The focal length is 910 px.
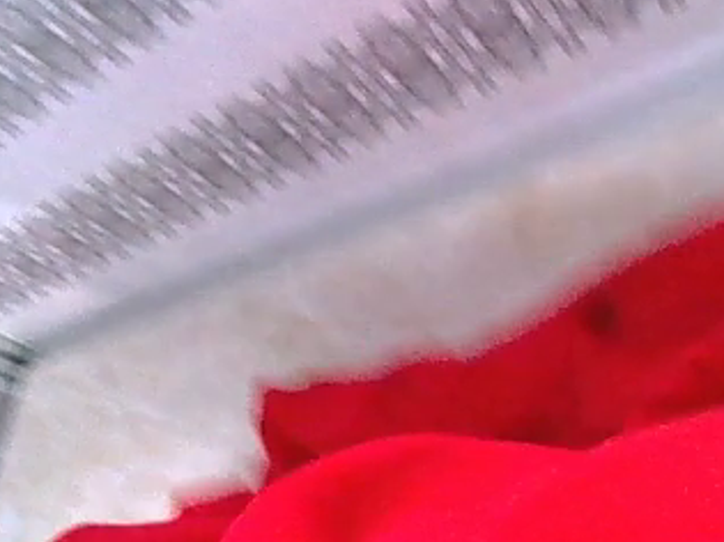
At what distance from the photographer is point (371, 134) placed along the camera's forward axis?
0.603 m

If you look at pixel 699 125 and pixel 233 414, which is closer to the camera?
pixel 699 125

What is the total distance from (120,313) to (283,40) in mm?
349

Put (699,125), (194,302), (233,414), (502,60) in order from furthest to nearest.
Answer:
(194,302)
(233,414)
(502,60)
(699,125)

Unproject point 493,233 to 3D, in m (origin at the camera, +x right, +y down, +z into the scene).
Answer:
(0.078, -0.022, 0.538)

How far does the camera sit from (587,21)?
19.64 inches

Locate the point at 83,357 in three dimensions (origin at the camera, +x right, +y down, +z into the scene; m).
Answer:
(-0.238, 0.077, 0.813)

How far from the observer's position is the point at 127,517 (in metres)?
0.652

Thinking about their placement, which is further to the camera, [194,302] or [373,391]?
[194,302]

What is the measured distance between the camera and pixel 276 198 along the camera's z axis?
675 mm

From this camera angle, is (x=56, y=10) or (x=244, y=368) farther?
(x=244, y=368)

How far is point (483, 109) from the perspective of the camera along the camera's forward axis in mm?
565

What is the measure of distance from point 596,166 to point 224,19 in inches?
8.92

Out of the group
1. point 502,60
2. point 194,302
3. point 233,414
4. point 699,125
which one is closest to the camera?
point 699,125

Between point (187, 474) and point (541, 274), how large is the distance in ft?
0.954

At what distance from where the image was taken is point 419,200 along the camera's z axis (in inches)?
23.96

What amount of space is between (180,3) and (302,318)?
0.209 m

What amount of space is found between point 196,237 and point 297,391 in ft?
0.746

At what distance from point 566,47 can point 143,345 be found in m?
0.418

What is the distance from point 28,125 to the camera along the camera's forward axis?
0.649m

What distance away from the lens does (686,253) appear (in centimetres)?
41.4

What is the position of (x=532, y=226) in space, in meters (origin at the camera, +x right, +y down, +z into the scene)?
(0.098, -0.025, 0.520)

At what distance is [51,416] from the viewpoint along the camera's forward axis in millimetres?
800
